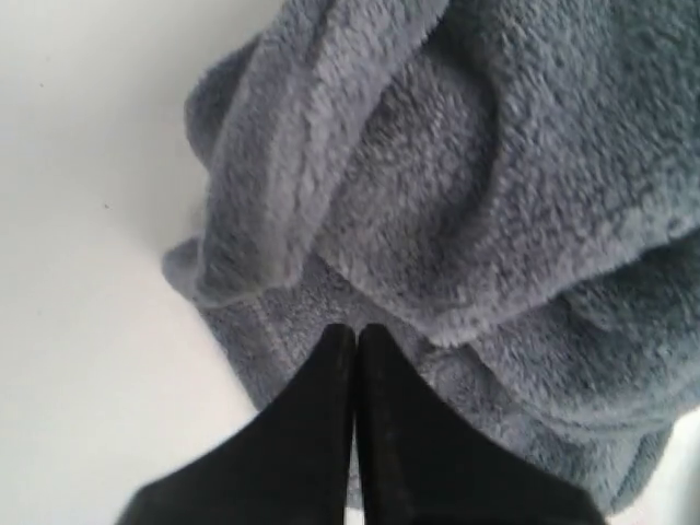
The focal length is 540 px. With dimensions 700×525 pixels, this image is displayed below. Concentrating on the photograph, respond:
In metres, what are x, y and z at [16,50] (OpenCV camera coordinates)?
(-0.133, -0.076, 0.217)

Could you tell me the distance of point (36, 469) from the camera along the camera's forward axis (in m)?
0.23

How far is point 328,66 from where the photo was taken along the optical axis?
121 mm

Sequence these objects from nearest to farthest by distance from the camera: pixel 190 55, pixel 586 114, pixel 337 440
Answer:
pixel 337 440
pixel 586 114
pixel 190 55

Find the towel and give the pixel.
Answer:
(459, 197)

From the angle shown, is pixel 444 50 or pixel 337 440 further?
pixel 444 50

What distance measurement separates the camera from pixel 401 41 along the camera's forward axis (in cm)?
12.6

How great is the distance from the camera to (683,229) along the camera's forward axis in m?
0.12

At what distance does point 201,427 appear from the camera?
22.5 cm

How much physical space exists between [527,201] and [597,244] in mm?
17

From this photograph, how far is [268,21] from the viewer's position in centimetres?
20.8

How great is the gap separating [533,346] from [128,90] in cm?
17.7

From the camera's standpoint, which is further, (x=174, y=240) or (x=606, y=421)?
(x=174, y=240)

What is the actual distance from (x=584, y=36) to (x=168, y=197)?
16.0 centimetres

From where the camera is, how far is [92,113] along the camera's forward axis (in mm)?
217

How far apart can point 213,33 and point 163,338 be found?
0.12 m

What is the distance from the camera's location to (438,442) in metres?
0.07

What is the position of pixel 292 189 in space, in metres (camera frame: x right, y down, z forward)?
(-0.014, -0.012, 0.130)
